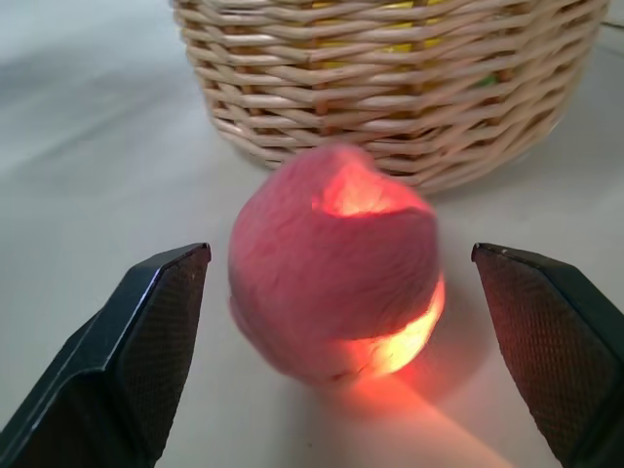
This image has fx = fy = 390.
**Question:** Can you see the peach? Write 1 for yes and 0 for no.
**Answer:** 1

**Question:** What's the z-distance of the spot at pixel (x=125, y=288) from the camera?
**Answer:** 7.1 cm

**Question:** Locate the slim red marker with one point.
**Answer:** I don't see a slim red marker.

